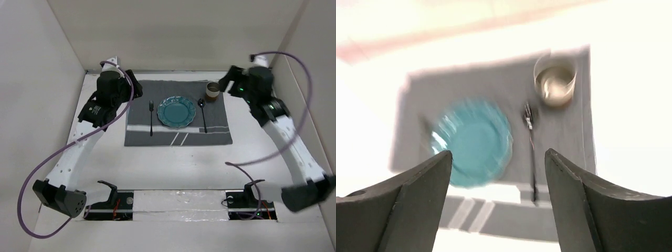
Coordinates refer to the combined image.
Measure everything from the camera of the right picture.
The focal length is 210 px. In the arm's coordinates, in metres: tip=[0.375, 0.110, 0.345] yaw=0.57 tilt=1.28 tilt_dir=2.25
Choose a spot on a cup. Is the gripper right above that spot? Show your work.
Cup: pixel (554, 81)
Where the gripper would land: (556, 191)
Offset right in the picture ~ 0.027 m
Offset up in the picture ~ 0.218 m
Picture right, in the arm's axes = (cos(yaw), sin(yaw)) = (cos(0.57), sin(0.57)) = (0.842, 0.540)
Picture up, in the arm's axes = (-sin(yaw), cos(yaw)) = (-0.540, 0.842)
Move = offset right * picture right + offset up * picture up = 0.027 * (0.842, 0.540) + 0.218 * (-0.540, 0.842) = (-0.095, 0.198) m
New position = tip + move = (0.375, 0.110) + (-0.095, 0.198) = (0.280, 0.308) m
Length of the move = sqrt((-0.095)**2 + 0.198**2) = 0.220 m
Lined up (within 0.02 m)? 0.220 >= 0.02, so no
